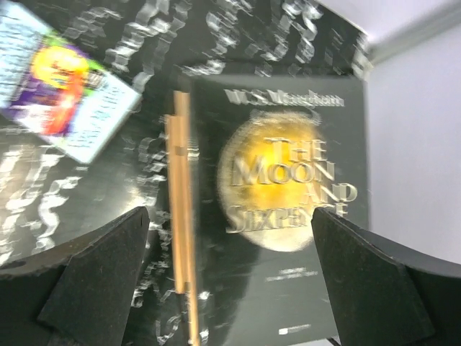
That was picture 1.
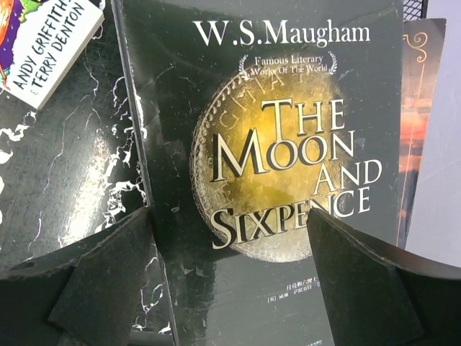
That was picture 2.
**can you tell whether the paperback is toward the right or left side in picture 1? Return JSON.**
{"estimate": "left"}

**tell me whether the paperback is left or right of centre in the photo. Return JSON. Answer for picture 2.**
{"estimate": "right"}

